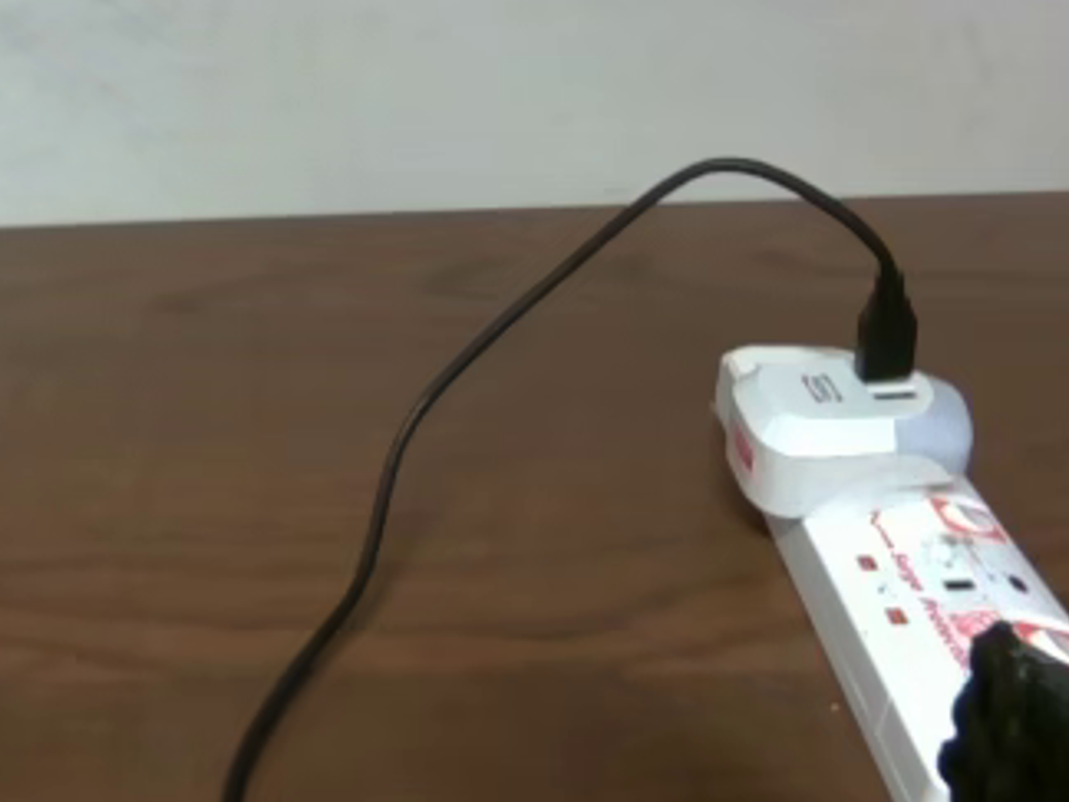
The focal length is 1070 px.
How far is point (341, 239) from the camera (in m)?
0.597
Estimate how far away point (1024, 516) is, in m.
0.368
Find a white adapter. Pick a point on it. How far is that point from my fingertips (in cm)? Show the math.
Where the fingertips would meet: pixel (380, 768), depth ~ 9.5 cm
White adapter: pixel (849, 450), depth ~ 32.3 cm
Forward = object depth - fingertip depth = 32.3 - 9.5 = 22.8 cm
Right of the fingertips ~ 14.1 cm
Down from the fingertips ~ -1.2 cm
Total distance = sqrt(forward**2 + right**2 + down**2) = sqrt(22.8**2 + 14.1**2 + (-1.2)**2) = 26.8 cm
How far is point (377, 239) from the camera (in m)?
0.595
